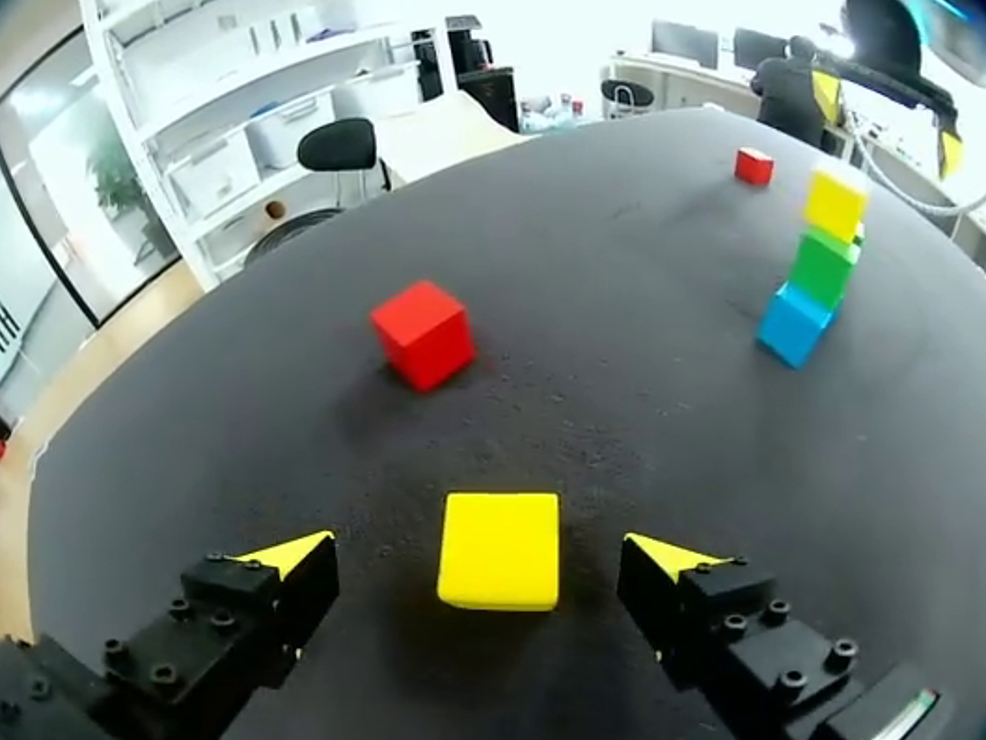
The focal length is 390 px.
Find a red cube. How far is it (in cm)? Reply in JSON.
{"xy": [424, 330], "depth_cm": 15.2}
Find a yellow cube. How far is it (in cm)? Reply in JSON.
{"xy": [498, 565], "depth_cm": 9.5}
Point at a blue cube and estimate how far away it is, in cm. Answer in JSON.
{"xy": [796, 321], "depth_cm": 13.7}
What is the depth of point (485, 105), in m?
1.409
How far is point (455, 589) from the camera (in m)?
0.093
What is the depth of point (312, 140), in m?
0.792
